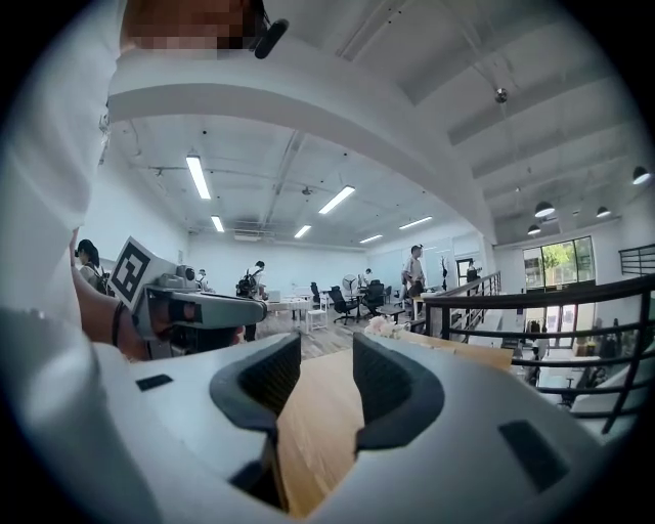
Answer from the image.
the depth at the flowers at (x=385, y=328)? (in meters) Somewhere near 0.485 m.
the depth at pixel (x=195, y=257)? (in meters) Somewhere near 4.660 m.
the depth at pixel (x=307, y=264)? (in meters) Somewhere near 6.028 m.
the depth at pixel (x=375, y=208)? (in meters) Somewhere near 5.174 m.
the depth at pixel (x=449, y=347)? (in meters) Somewhere near 0.643 m.
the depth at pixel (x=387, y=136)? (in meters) Somewhere near 0.933 m.
